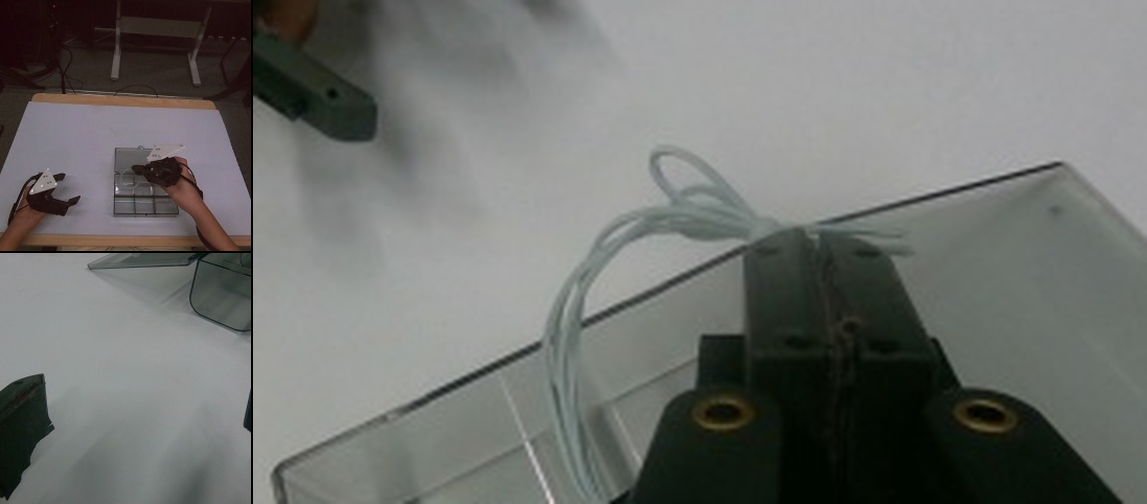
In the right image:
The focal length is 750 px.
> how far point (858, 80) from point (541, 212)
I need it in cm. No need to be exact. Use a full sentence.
The 3D distance between point (858, 80) and point (541, 212) comes to 13 cm.
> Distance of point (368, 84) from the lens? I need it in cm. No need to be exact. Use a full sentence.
The distance between the lens and point (368, 84) is 30 cm.
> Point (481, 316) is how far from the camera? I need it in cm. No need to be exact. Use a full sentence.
The distance between the lens and point (481, 316) is 24 cm.
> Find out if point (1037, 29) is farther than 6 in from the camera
Yes
